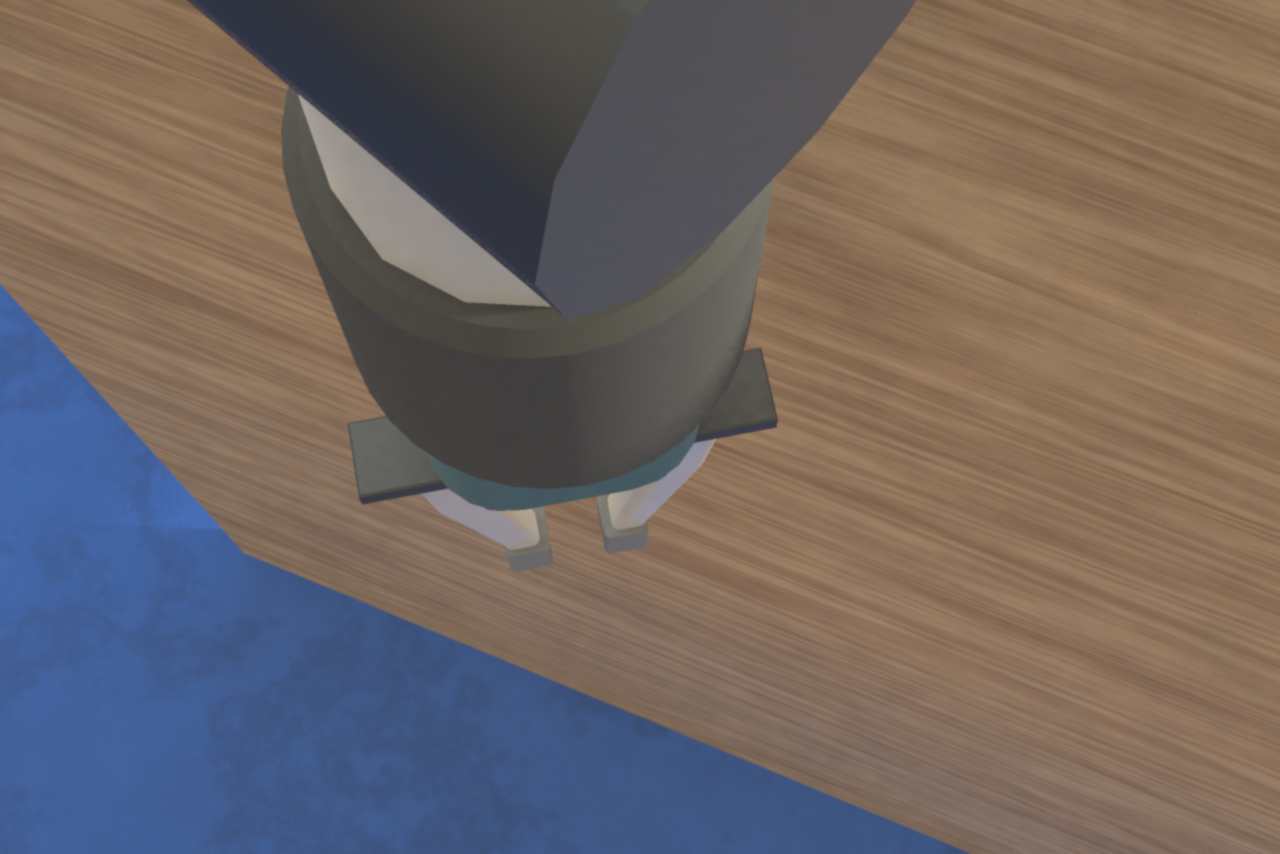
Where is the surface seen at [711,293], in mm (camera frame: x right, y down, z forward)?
(10, -18, 250)

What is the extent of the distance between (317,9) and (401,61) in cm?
1.1

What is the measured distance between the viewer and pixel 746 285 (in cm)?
26.9

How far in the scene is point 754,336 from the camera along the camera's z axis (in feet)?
1.834

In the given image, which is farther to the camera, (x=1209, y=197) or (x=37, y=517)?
(x=37, y=517)

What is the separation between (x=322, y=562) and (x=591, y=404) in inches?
43.30

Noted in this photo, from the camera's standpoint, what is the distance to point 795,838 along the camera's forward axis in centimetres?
138.5

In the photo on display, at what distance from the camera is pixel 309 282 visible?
69.5 centimetres

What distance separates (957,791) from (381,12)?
3.472 ft

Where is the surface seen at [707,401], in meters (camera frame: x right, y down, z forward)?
(0.011, -0.004, 0.296)

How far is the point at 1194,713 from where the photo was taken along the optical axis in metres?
0.758

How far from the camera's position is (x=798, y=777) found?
137.6cm

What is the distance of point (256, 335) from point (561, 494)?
47.0cm

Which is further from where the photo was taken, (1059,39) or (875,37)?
(1059,39)

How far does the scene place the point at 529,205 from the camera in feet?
0.523

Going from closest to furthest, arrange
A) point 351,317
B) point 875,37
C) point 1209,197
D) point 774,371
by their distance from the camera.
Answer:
1. point 875,37
2. point 351,317
3. point 1209,197
4. point 774,371

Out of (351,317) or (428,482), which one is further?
(428,482)

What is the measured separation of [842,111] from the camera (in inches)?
16.06

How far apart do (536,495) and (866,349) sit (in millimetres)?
198

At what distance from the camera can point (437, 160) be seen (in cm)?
16.5

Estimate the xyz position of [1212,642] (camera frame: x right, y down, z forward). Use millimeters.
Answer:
(207, 78, 659)

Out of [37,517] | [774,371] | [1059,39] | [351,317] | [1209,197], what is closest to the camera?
[351,317]
